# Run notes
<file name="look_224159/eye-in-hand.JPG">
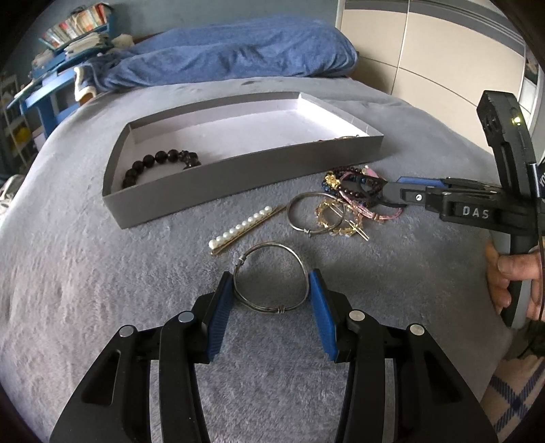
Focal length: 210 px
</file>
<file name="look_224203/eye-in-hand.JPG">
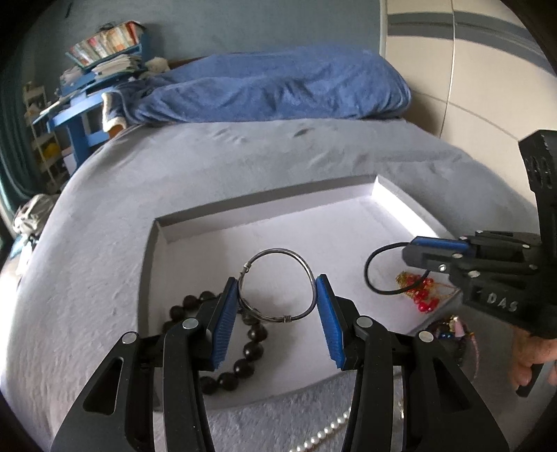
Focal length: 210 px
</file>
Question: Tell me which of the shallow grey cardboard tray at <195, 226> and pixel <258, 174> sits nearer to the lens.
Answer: The shallow grey cardboard tray at <195, 226>

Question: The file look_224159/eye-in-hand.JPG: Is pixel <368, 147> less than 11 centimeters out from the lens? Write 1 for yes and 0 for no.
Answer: 0

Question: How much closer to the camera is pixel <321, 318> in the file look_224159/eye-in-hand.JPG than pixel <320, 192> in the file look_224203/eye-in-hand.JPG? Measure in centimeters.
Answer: 17.1 centimeters

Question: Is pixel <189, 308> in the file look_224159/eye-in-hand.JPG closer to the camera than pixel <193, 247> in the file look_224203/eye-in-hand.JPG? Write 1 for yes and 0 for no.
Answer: 1

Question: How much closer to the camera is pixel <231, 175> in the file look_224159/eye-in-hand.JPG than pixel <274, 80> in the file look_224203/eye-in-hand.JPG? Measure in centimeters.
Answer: 56.8 centimeters

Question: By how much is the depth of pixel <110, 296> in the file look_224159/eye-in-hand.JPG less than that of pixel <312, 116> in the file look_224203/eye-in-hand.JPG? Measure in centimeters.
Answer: 66.2 centimeters

